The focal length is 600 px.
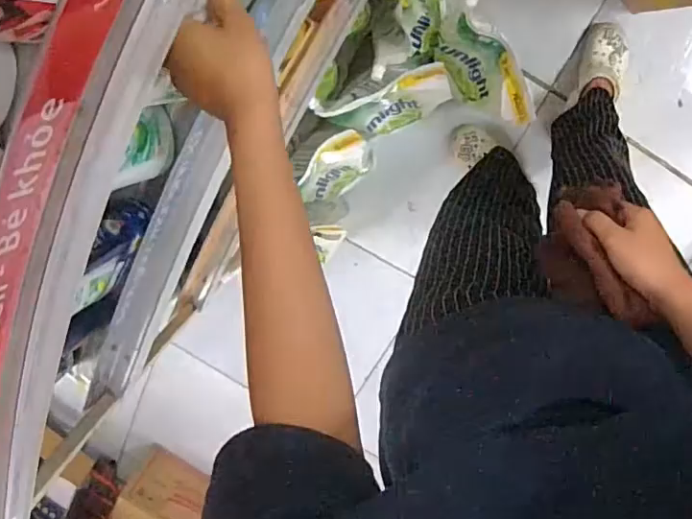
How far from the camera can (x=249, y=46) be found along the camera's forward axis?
0.353m

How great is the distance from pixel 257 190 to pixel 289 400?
125 mm

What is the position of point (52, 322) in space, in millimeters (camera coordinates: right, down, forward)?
(-209, 49, 384)

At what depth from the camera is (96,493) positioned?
1.481m

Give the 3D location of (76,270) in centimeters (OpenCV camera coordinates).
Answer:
(-19.0, 1.2, 38.8)

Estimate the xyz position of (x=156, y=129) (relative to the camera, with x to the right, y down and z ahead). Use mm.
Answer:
(-197, -127, 577)

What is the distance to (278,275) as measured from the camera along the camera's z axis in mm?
348

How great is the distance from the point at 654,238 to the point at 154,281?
52.8cm

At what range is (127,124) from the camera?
34.2cm

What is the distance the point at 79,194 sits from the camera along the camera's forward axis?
338 millimetres

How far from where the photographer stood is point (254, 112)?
0.351 m

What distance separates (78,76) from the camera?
28.4 cm

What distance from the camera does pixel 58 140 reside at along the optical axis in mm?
304

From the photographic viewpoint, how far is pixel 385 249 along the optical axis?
1.272m
